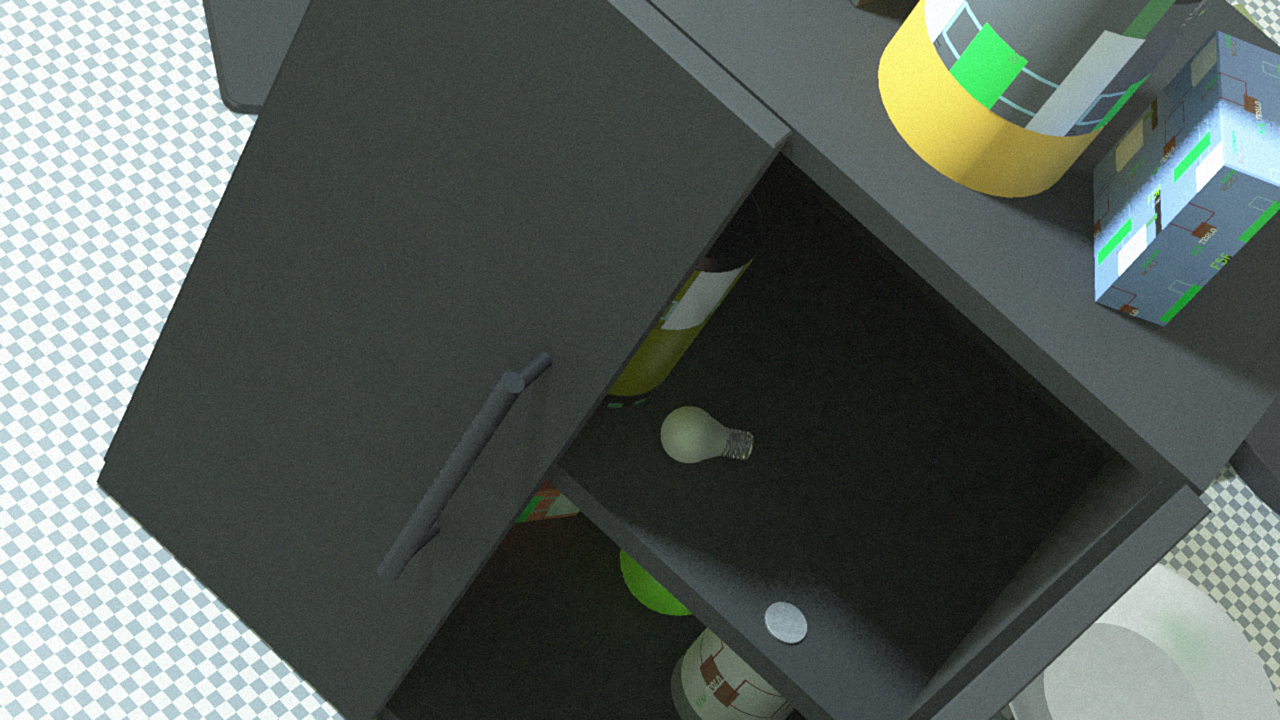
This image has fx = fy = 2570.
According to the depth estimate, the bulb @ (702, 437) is 119 centimetres from the camera.
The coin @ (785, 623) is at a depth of 118 centimetres.
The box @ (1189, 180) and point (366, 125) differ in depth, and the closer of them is the box @ (1189, 180).
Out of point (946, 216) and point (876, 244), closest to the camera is point (946, 216).
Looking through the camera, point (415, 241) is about 113 centimetres away.
